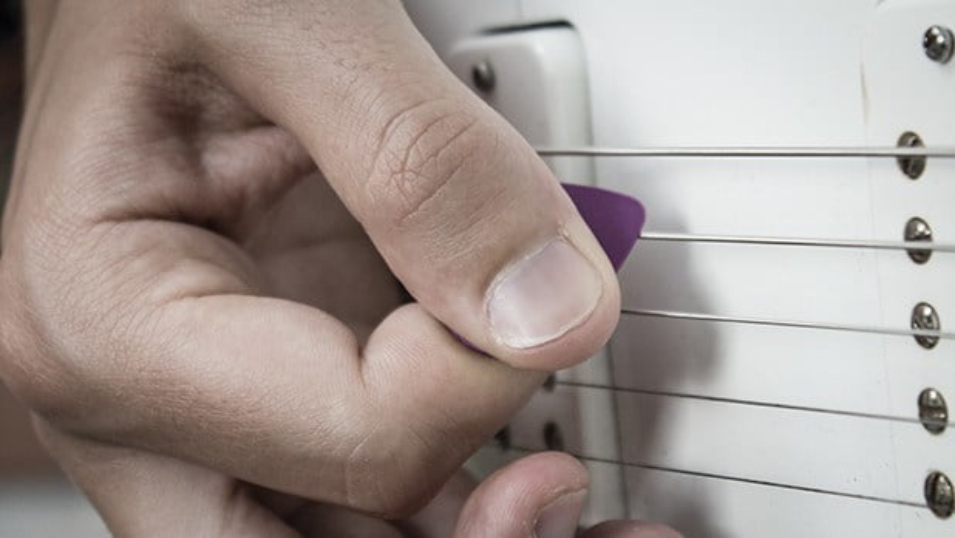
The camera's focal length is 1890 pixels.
### Q: distance between the purple guitar pick @ x=604, y=224 and the guitar string @ x=728, y=476?
1. 0.015 metres
2. 0.060 metres
3. 0.024 metres
4. 0.038 metres
4

### I'm wondering how far the surface at x=238, y=463 is from the surface at x=931, y=300.
1. 0.133 metres
2. 0.080 metres
2

### distance from the surface at x=855, y=160 to the surface at x=569, y=87?
1. 0.024 metres
2. 0.042 metres
3. 0.122 metres
4. 0.071 metres
2

### What distance separates the guitar string @ x=728, y=476 from the camera?
1. 0.141 metres
2. 0.085 metres
3. 0.234 metres
3

### What's the range from the camera to the purple guitar pick @ x=604, y=224?
1. 0.309 metres
2. 0.218 metres
2

### Quick one: depth of the surface at x=569, y=87?
1. 0.123 metres
2. 0.460 metres
3. 0.238 metres
4. 0.889 metres
3

